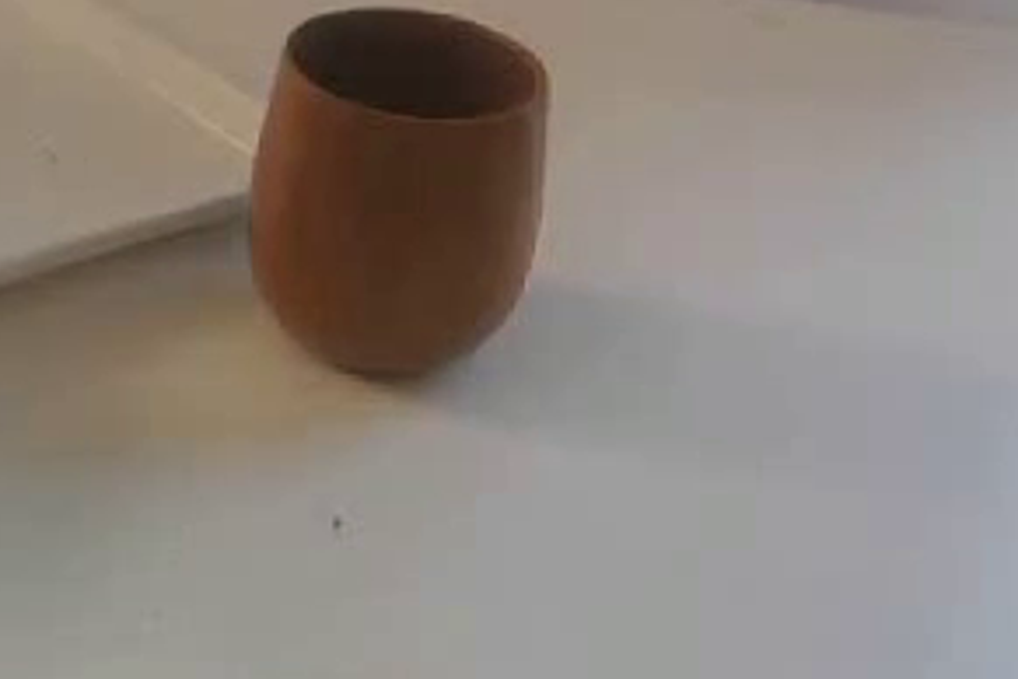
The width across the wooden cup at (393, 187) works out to 71 mm.
